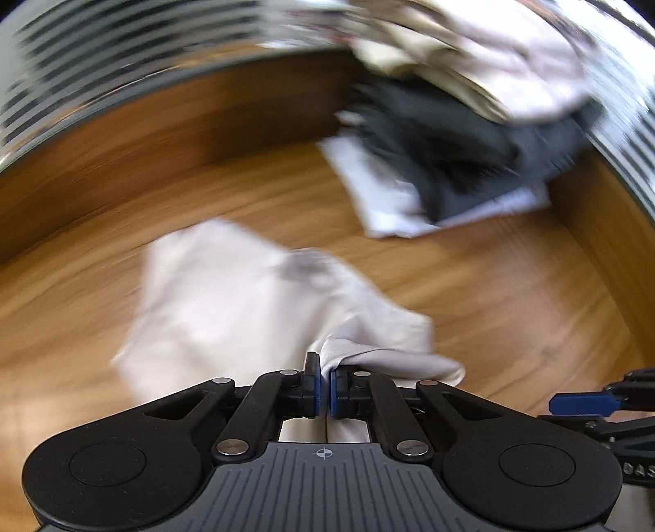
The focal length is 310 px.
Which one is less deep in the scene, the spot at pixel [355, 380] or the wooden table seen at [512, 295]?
the spot at pixel [355, 380]
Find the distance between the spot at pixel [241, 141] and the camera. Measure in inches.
approximately 14.6 inches
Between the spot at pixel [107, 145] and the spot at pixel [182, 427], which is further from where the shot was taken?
the spot at pixel [107, 145]
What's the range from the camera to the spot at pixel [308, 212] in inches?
approximately 14.1 inches
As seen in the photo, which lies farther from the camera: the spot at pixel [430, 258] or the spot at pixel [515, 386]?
the spot at pixel [430, 258]
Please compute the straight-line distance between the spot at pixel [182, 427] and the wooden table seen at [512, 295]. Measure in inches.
approximately 14.2 inches
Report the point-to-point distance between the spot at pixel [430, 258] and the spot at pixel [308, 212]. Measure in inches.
approximately 6.0 inches
